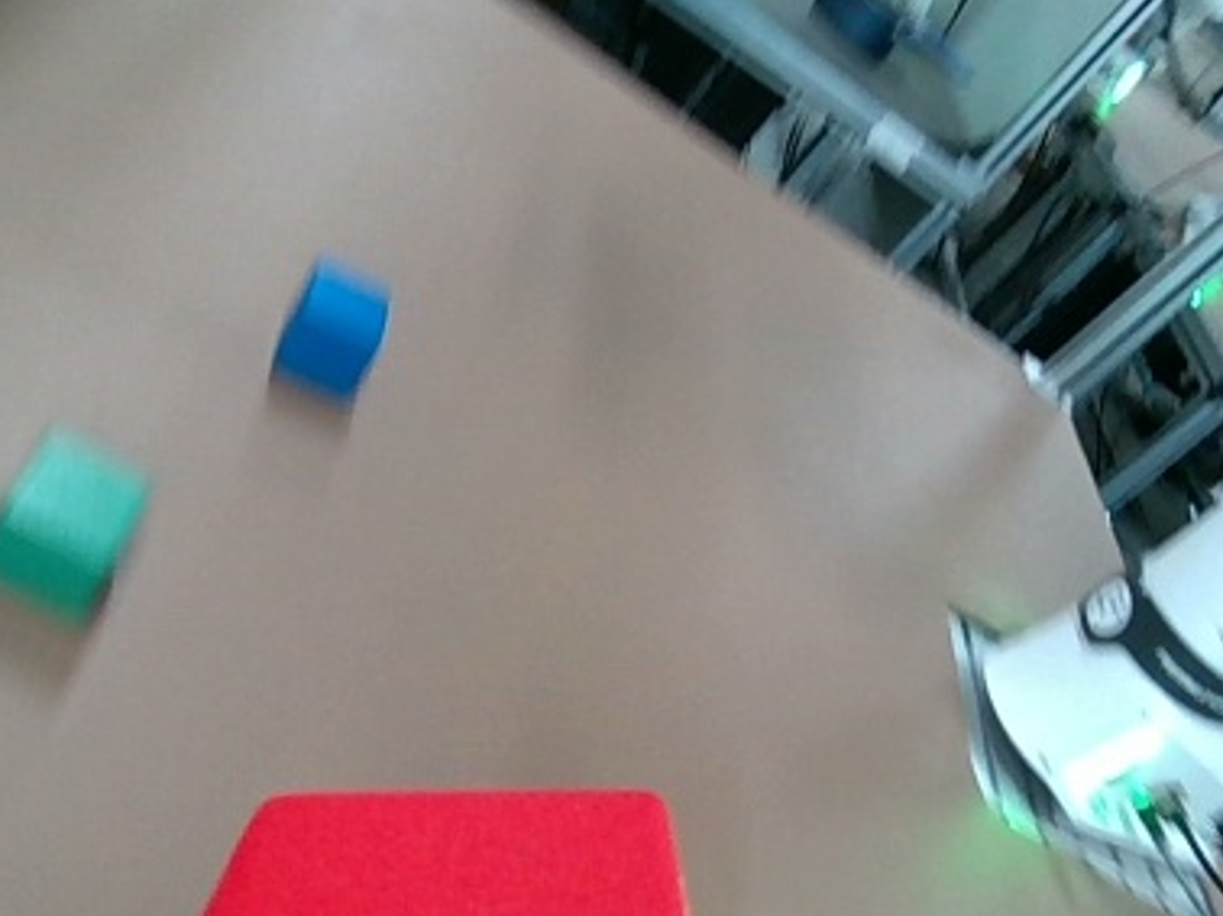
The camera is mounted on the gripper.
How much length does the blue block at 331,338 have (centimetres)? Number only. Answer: 7.4
